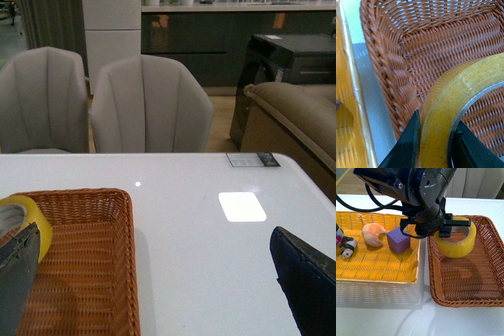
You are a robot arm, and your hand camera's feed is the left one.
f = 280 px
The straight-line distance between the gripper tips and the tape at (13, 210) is 394 millimeters.
